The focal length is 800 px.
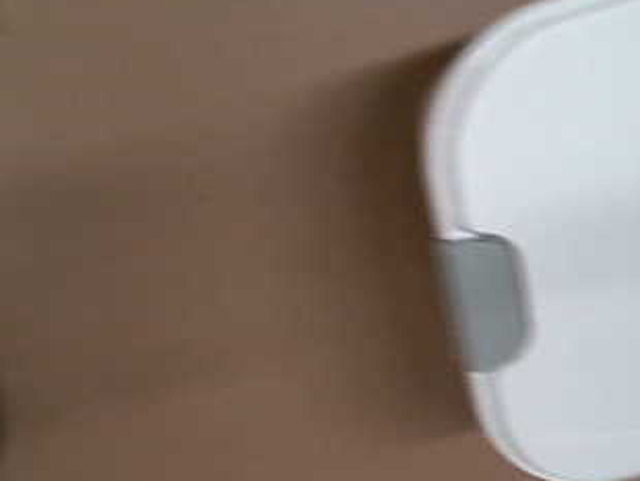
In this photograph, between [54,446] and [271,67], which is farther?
[54,446]

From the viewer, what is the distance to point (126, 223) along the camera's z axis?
49.8 centimetres

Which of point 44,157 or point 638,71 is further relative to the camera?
point 44,157

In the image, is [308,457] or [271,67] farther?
[308,457]

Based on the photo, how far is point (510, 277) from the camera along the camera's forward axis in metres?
0.37

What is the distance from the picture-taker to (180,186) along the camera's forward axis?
0.50 m

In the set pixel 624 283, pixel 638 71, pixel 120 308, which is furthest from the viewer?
pixel 120 308

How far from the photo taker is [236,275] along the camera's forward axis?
51.3 centimetres

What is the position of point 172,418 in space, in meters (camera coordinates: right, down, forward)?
(-0.101, 0.121, 0.534)

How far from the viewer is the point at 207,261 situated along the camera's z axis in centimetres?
50.9

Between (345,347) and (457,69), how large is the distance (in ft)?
0.77

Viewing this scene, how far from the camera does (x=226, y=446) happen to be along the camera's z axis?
0.54 metres

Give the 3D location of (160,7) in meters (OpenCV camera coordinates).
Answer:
(-0.092, -0.133, 0.470)

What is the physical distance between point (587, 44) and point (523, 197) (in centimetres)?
6.6

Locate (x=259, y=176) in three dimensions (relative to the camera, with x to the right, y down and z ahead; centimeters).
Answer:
(-3.8, -3.9, 50.0)

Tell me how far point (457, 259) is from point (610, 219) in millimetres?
70

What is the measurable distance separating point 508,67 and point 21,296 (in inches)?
12.96

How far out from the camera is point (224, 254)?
51.0 centimetres

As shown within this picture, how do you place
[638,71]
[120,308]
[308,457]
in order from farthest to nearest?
[308,457]
[120,308]
[638,71]

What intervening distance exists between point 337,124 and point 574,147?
174 millimetres

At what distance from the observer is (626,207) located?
36.7 centimetres

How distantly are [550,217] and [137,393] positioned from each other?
0.30 metres

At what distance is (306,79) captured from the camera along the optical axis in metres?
0.49
